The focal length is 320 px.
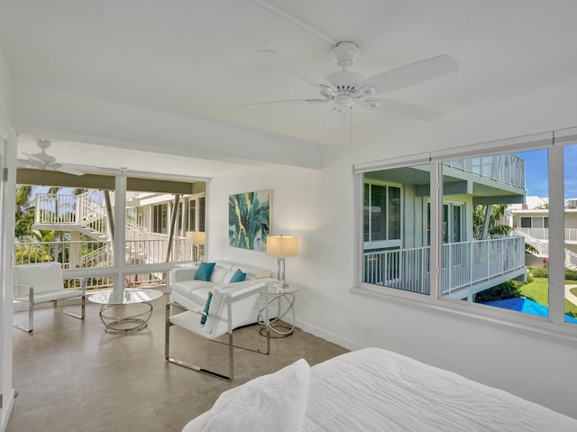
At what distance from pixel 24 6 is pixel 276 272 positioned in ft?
13.1

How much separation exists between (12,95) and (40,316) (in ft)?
12.7

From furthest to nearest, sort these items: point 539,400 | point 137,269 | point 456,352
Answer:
point 137,269
point 456,352
point 539,400

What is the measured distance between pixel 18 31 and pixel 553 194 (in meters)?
3.55

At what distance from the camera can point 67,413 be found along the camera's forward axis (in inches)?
96.9

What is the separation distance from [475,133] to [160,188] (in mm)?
5698

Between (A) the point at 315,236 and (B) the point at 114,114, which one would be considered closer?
(B) the point at 114,114

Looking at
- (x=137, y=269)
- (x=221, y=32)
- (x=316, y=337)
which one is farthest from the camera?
(x=137, y=269)

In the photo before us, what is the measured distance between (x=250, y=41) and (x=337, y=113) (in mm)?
654

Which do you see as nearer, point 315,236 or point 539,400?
point 539,400

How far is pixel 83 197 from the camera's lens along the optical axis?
20.2 ft

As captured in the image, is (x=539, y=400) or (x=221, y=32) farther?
(x=539, y=400)

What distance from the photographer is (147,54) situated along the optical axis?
1.90 metres

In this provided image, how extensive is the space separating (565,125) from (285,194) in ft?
10.5

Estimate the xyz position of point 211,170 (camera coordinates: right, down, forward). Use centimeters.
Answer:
(-143, -84, 603)

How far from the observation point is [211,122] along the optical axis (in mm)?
3168

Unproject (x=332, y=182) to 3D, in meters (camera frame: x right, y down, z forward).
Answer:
(0.54, -0.41, 4.03)

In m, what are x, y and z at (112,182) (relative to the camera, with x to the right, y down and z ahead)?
(-3.27, -0.62, 6.02)

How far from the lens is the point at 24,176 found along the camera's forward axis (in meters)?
5.23

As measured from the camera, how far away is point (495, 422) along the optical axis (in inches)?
55.3

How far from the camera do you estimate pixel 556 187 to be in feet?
7.96

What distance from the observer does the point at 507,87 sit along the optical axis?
7.68 feet

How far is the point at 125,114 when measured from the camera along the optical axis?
273 cm
